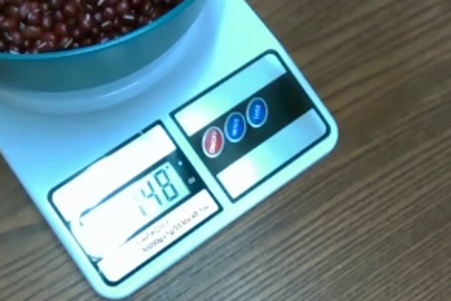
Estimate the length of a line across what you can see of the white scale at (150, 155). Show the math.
True size ≈ 14.9 cm
Edges: (25, 187), (262, 25)
Apparent size = √((262 - 25)² + (187 - 25)²) = 287 px
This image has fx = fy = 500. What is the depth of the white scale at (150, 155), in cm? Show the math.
Depth = focal length × true size / apparent size = 500 × 14.9 / 287 = 26.0 cm
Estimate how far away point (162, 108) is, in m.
0.25
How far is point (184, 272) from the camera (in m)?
0.26
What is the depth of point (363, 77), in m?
0.29
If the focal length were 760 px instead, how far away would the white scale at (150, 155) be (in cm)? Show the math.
Depth = focal length × true size / apparent size = 760 × 14.9 / 287 = 39.5 cm
